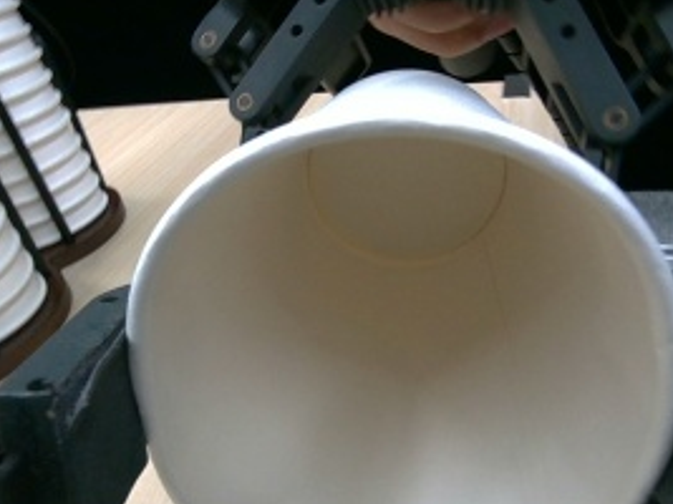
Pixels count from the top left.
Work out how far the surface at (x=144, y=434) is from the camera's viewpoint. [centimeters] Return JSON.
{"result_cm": 8.3}
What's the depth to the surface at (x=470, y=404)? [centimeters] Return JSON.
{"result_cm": 11.2}
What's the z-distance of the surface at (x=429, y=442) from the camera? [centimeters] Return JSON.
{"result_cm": 10.9}
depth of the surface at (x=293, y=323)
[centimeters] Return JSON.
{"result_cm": 12.2}
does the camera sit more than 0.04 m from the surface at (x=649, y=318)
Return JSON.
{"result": true}
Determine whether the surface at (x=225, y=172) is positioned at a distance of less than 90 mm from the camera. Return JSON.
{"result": true}
